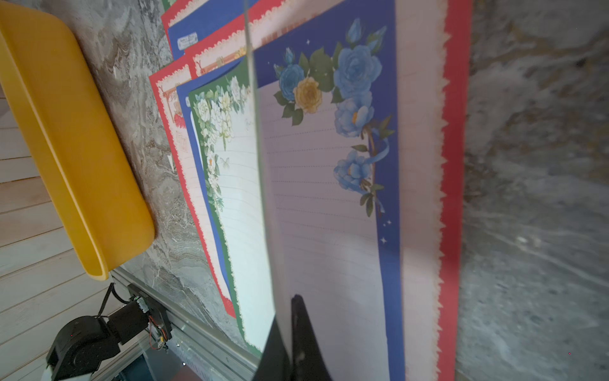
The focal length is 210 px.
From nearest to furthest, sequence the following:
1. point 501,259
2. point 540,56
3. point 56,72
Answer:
point 540,56, point 501,259, point 56,72

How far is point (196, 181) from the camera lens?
21.3 centimetres

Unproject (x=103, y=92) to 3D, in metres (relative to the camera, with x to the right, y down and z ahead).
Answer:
(-0.262, -0.123, 0.295)

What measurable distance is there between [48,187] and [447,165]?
1.921 ft

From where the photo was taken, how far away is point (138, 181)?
0.31m

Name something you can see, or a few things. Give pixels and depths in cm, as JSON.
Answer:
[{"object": "blue rose sheet", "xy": [329, 197], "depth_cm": 12.8}]

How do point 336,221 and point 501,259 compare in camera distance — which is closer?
point 501,259

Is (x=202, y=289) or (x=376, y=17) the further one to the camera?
(x=202, y=289)

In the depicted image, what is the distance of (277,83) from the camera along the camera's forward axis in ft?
0.41

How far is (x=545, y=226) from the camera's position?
0.08 m

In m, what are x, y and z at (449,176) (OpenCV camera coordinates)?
(0.067, -0.004, 0.091)

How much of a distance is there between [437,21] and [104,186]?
1.136 feet

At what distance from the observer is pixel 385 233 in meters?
0.11

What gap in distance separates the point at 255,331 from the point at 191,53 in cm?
24.9

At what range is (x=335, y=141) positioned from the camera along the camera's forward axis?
11.6cm

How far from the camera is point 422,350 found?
0.395ft

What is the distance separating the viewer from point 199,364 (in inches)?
14.71
